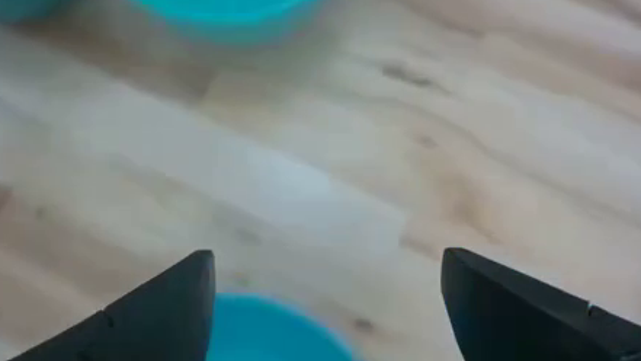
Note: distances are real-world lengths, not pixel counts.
distance from the spot at pixel x=593, y=287 to the spot at pixel x=566, y=216? Tell me briefly.
About 44 millimetres apart.
is the camera less than 100 millimetres away from the spot at pixel x=288, y=348
Reply YES or NO.
NO
Let me check the distance from the spot at pixel x=361, y=299 to the spot at pixel x=288, y=348. Tell me briefly.
They're about 51 millimetres apart.
Estimate, in the real 3D scene, the distance from the spot at pixel x=150, y=66 to the spot at pixel x=44, y=95. Tell me briefly.
Just about 72 millimetres.
Find out if the spot at pixel x=566, y=216 is farther than 590 millimetres from the camera
Reply YES or NO.
NO
Estimate the camera's range to the spot at pixel x=361, y=299. Tell me briefly.
279 millimetres or so.
Checking: how far is the spot at pixel x=44, y=95 from my camera right now? Tell me briefly.
Depth: 296 millimetres.
